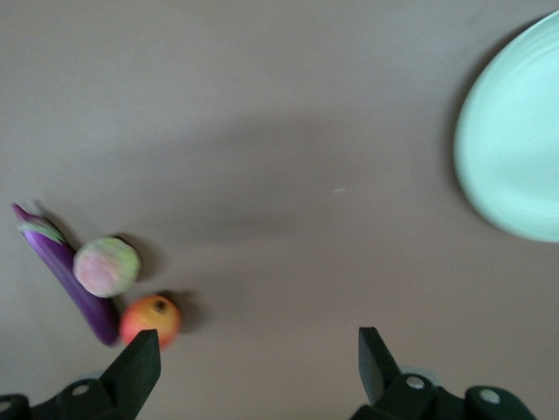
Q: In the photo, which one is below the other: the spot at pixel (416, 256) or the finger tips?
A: the finger tips
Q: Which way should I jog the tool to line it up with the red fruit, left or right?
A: left
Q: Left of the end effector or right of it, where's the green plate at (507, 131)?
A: right
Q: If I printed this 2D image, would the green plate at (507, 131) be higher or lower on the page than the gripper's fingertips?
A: higher
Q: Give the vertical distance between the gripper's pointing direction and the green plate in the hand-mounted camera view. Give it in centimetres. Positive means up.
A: 12.0
